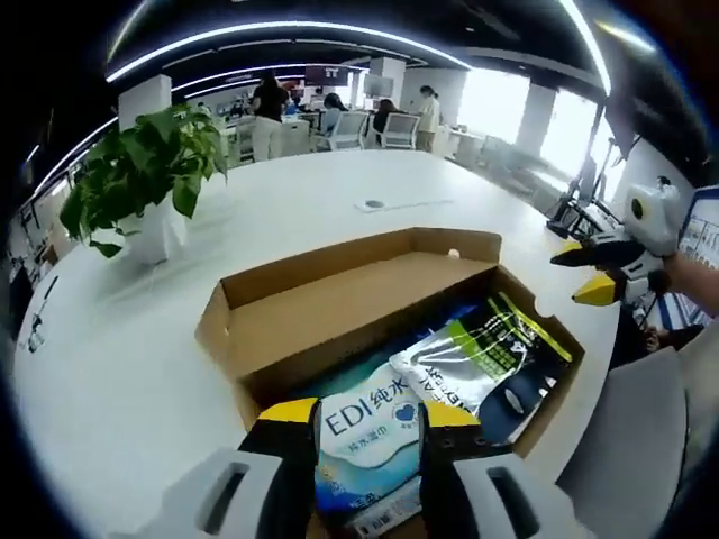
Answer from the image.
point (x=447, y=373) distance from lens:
19 centimeters
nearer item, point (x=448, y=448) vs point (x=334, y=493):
Point (x=448, y=448)
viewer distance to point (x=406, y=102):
429 centimeters
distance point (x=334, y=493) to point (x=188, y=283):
36 centimeters
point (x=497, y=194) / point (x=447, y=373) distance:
82 centimeters
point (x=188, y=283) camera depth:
30 centimeters
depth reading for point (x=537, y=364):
18 centimeters
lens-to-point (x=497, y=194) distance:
74 centimeters
